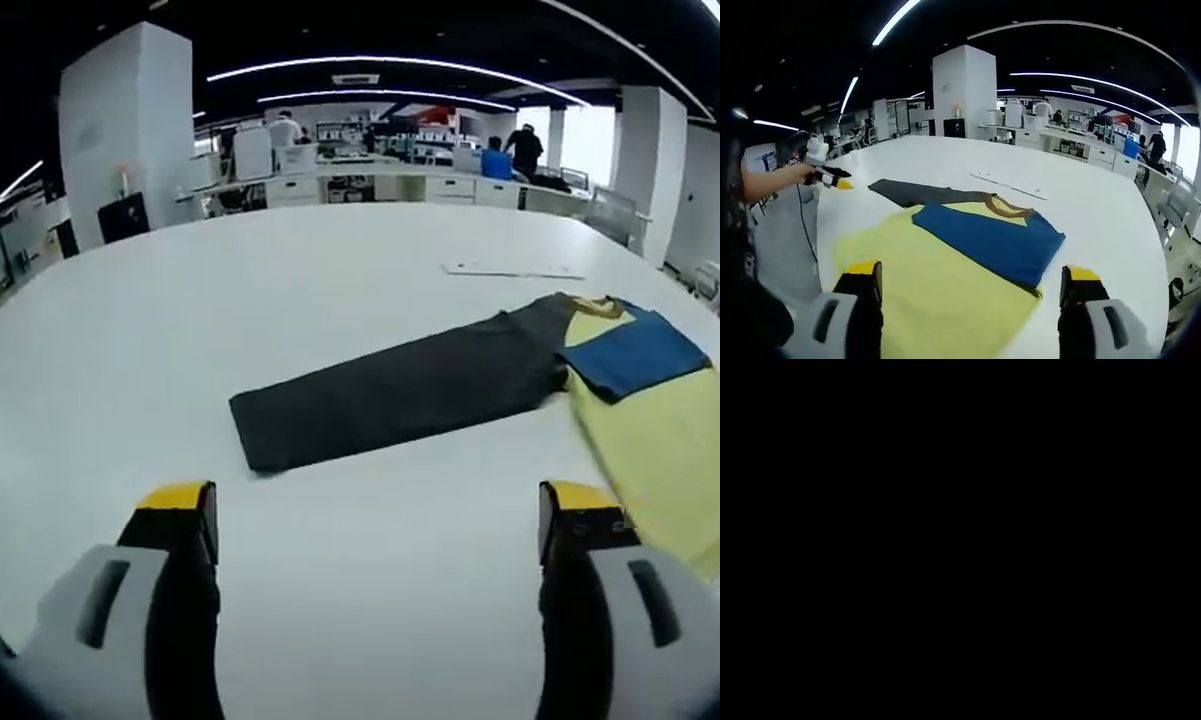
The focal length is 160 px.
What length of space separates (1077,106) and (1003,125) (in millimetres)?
5278

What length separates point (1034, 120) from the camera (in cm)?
202.8

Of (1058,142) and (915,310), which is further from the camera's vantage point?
(1058,142)

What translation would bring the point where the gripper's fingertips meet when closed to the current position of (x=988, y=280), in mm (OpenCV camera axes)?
(20, 84, 93)

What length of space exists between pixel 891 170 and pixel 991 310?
2.330 ft

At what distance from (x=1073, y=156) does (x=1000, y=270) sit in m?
4.68

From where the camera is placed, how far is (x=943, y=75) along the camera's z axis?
2477mm

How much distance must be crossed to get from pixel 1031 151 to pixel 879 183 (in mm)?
898

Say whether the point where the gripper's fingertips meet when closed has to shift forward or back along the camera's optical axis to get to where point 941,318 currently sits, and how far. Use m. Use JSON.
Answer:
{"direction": "forward", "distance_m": 0.035}

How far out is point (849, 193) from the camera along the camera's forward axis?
492 mm

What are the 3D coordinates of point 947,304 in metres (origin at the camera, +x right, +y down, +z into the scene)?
(-0.032, 0.161, 0.184)

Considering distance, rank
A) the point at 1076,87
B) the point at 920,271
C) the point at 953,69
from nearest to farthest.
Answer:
the point at 920,271, the point at 953,69, the point at 1076,87

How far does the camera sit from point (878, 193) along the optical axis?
485mm

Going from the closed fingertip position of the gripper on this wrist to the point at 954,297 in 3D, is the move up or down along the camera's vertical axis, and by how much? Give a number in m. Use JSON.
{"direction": "down", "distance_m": 0.099}

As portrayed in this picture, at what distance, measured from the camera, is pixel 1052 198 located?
0.43m

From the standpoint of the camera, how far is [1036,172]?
23.93 inches

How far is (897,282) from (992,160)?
2.164 feet

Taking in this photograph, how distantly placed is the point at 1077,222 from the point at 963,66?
9.892 ft

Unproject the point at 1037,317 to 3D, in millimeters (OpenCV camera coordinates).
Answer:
(96, 174, 155)

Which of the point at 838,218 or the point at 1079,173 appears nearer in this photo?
the point at 838,218

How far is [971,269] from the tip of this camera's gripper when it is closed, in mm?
136

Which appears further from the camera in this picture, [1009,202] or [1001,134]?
[1001,134]

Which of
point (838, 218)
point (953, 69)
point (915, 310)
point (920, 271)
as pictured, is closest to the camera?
point (915, 310)

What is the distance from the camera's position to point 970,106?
2.58 m

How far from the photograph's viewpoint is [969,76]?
229.0 cm

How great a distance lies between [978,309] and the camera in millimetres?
176

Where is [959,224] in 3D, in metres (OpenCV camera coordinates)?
(-0.021, 0.069, 0.341)
